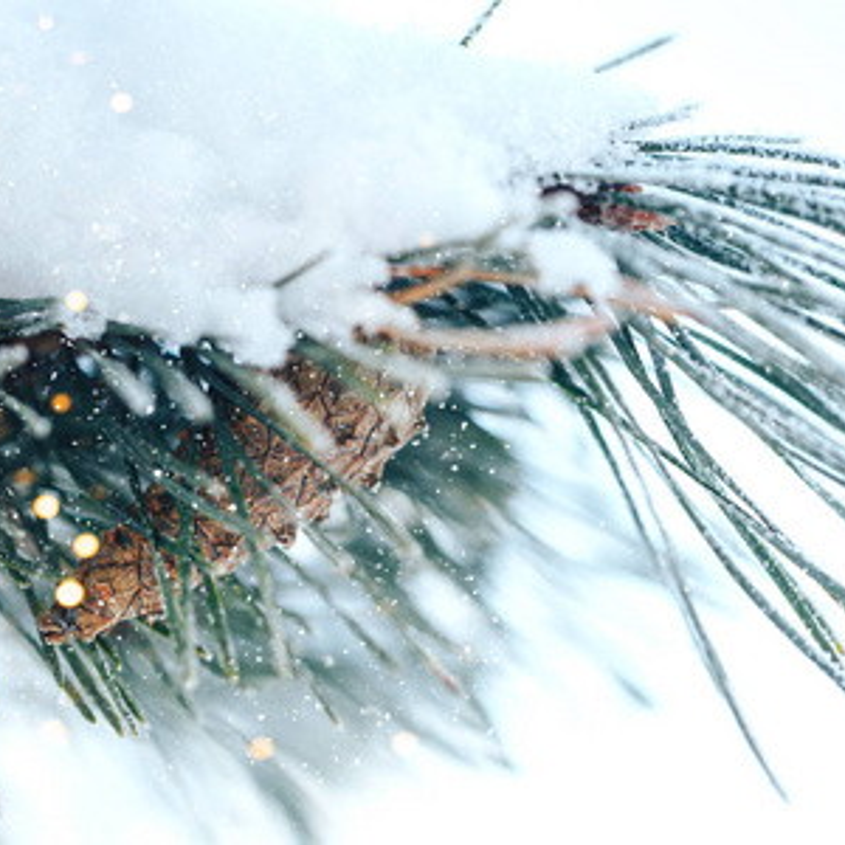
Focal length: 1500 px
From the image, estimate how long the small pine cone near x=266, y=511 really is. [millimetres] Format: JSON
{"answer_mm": 62}

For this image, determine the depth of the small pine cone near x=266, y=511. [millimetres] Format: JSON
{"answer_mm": 208}

